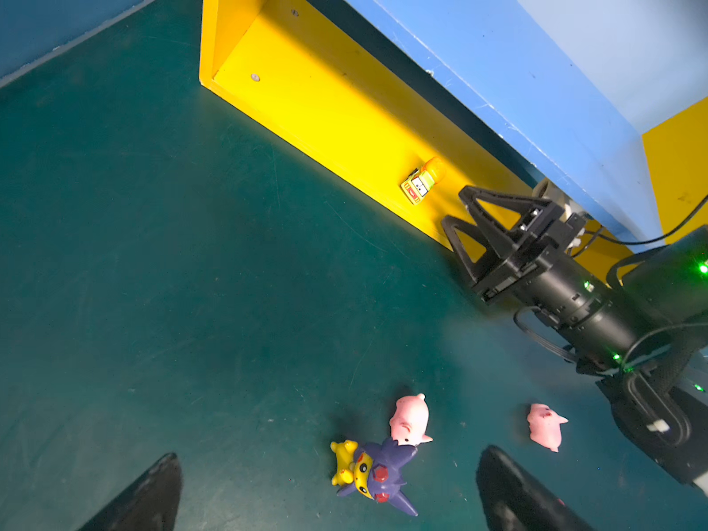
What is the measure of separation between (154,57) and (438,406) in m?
0.414

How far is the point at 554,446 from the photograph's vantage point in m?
0.344

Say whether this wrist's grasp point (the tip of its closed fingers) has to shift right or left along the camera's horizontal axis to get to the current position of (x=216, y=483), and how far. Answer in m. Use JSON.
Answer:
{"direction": "left", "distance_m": 0.088}

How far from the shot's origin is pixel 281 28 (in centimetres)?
34.7

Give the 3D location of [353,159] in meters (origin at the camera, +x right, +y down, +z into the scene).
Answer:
(-0.003, -0.106, 0.340)

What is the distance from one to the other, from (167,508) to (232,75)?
329 mm

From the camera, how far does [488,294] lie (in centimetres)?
31.3

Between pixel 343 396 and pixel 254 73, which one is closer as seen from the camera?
pixel 343 396

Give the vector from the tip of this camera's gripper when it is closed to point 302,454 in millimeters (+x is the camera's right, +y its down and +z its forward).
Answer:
(-33, 83, 137)

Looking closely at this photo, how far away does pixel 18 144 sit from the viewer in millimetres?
198

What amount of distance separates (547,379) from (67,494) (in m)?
0.498

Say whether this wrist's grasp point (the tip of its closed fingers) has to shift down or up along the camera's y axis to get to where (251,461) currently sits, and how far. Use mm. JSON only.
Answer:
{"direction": "down", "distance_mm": 78}

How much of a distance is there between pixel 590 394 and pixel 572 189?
1.040 feet

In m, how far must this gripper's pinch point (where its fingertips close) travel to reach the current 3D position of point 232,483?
0.158

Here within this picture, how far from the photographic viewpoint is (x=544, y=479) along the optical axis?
0.349 meters

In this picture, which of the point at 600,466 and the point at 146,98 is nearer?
the point at 146,98

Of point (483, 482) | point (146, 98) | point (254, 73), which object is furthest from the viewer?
point (254, 73)

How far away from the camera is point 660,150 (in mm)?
408

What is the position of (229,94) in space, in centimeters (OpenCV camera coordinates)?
(-12.1, -15.1, 28.9)

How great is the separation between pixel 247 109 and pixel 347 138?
0.109 m

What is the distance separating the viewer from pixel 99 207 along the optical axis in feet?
0.690

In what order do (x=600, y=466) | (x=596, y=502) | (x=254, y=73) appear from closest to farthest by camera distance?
(x=254, y=73)
(x=596, y=502)
(x=600, y=466)

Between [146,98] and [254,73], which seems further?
[254,73]

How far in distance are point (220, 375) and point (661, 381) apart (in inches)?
12.97

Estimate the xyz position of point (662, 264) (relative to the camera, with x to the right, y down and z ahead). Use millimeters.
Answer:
(224, 0, 241)

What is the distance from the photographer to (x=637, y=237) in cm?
31.9

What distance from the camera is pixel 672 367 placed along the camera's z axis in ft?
0.771
